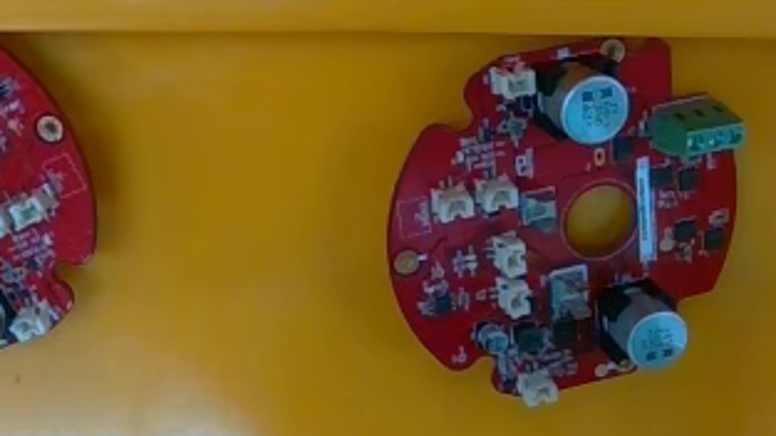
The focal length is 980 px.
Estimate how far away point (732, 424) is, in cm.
27.2
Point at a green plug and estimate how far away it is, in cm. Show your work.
Location: (697, 127)
Endpoints: (645, 137), (740, 119)
Size in pixels = sqrt((740 - 645)^2 + (137 - 119)^2) = 97 px
Actual size ≈ 2.2 cm
Depth = focal length * actual size / size in pixels = 980 * 2.2 / 97 = 22.2 cm
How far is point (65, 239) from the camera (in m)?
0.232
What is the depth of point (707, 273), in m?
0.252
